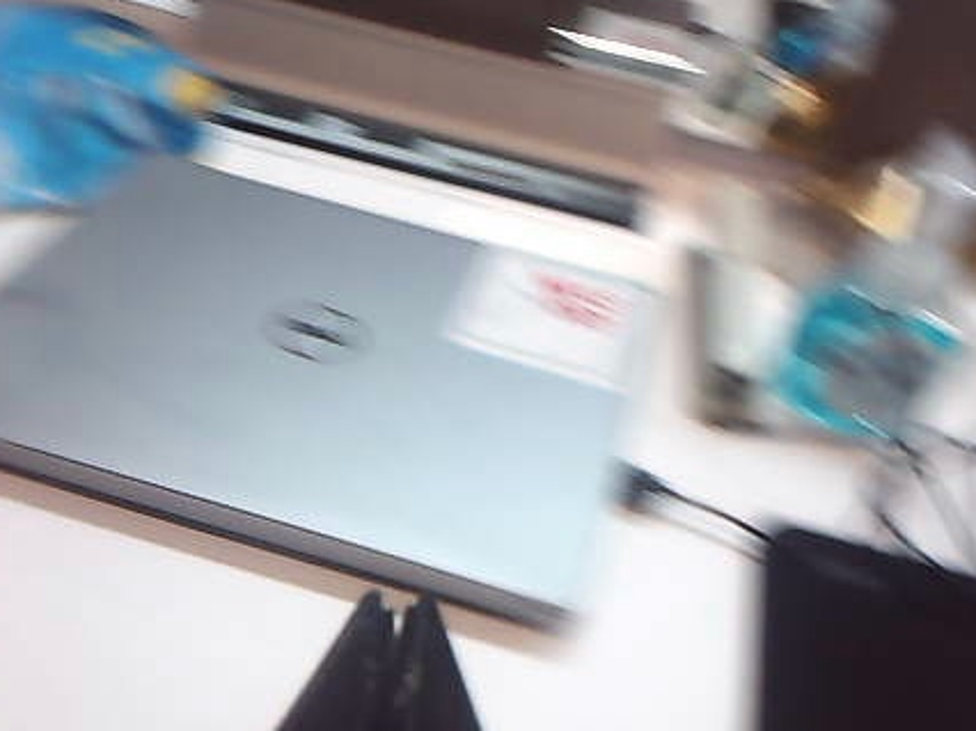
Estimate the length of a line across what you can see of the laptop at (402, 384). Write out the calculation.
Physical size ~ 31.2 cm
Edge pixels: (19, 270), (620, 450)
Apparent size = sqrt((620 - 19)**2 + (450 - 270)**2) = 627 px
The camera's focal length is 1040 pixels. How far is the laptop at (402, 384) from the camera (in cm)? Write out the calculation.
Depth = focal length * physical size / apparent size = 1040 * 31.2 / 627 = 51.8 cm
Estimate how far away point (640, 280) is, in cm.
60.7
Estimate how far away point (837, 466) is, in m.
0.538
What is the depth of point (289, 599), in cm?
42.3
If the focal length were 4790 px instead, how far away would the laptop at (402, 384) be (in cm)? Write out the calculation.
Depth = focal length * physical size / apparent size = 4790 * 31.2 / 627 = 238.4 cm
